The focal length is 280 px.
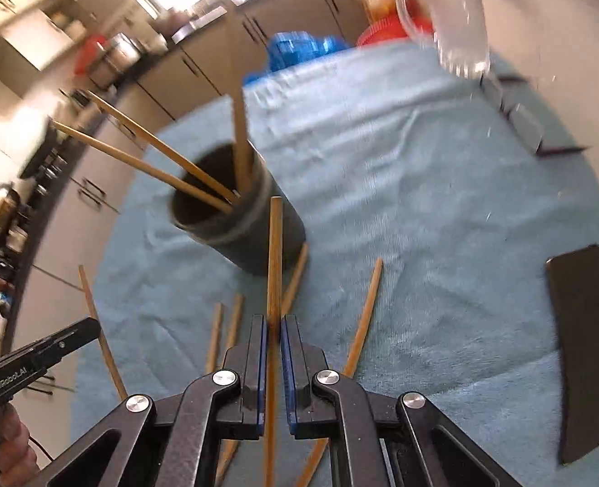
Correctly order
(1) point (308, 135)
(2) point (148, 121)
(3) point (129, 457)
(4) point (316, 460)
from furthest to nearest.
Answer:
(2) point (148, 121)
(1) point (308, 135)
(4) point (316, 460)
(3) point (129, 457)

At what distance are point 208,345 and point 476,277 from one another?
24.3 cm

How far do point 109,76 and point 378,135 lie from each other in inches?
62.76

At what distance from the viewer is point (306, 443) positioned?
6.73 inches

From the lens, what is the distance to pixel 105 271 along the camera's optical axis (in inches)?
15.00

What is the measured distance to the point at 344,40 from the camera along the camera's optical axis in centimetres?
106.6

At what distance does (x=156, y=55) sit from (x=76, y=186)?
2.716 feet

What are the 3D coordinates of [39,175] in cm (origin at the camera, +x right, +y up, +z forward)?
(-122.4, 34.2, 86.4)

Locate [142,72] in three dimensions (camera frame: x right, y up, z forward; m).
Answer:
(-0.822, 0.950, 1.128)

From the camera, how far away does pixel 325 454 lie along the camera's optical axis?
0.162m

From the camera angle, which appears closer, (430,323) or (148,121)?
(430,323)

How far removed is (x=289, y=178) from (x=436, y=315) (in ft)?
0.680

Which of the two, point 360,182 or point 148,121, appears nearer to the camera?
point 360,182

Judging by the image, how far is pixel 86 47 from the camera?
119.6 cm

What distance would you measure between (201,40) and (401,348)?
4.802 ft

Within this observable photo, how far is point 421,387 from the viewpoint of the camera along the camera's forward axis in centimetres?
16.4

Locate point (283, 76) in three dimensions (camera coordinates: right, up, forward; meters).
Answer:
(-0.021, 0.298, 0.435)

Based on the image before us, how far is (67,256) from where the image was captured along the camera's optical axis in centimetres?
76.7

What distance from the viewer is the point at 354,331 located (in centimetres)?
20.3

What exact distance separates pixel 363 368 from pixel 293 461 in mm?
92

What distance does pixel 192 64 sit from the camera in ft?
3.764

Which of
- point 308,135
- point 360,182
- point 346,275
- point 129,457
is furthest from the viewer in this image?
point 308,135
